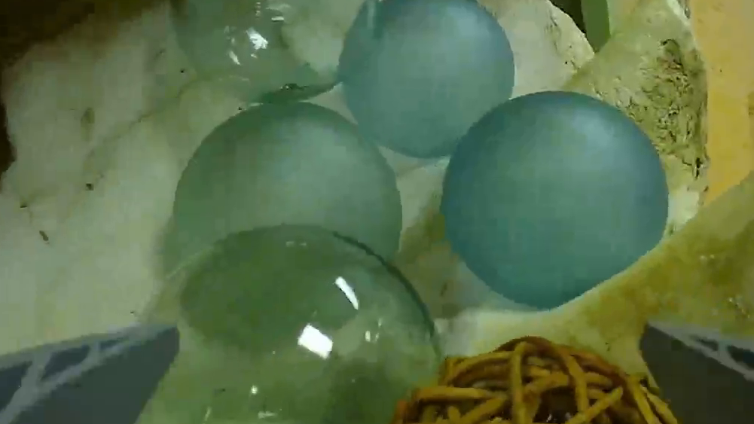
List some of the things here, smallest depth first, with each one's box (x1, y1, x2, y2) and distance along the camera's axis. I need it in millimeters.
- blue frosted glass ball: [441, 92, 669, 307], 265 mm
- blue frosted glass ball: [164, 102, 402, 267], 304 mm

